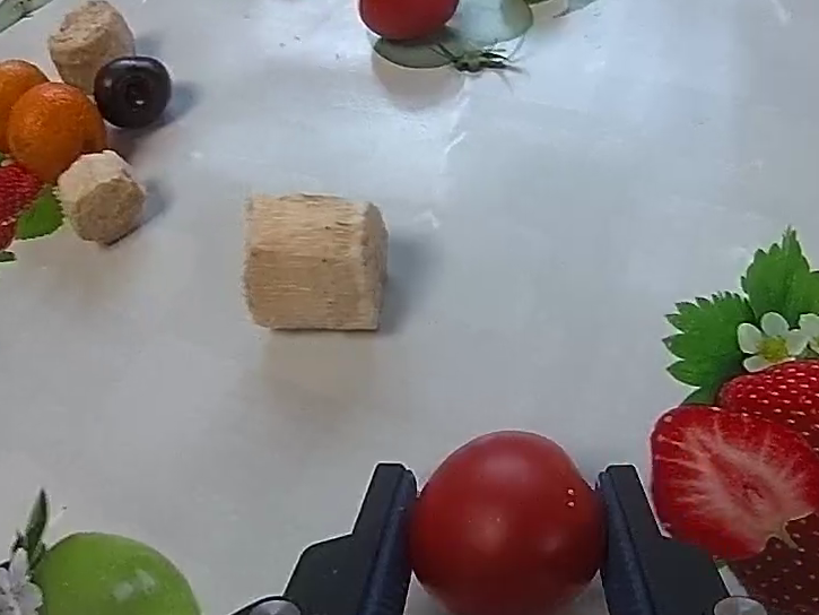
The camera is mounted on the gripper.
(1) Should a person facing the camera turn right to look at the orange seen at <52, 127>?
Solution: yes
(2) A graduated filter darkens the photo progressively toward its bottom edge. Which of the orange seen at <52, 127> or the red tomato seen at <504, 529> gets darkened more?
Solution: the red tomato
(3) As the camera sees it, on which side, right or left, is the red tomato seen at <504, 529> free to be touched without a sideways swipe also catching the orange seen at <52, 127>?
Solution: right
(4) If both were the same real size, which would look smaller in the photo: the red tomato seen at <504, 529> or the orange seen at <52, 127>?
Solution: the orange
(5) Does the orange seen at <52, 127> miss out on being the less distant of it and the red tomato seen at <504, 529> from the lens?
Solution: yes
